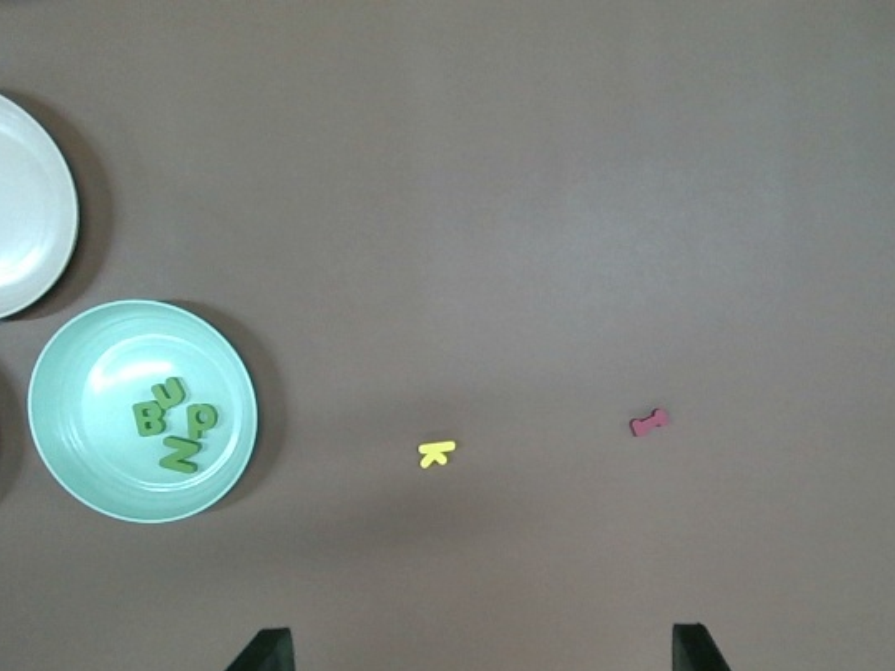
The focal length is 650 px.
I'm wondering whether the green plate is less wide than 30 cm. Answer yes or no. Yes
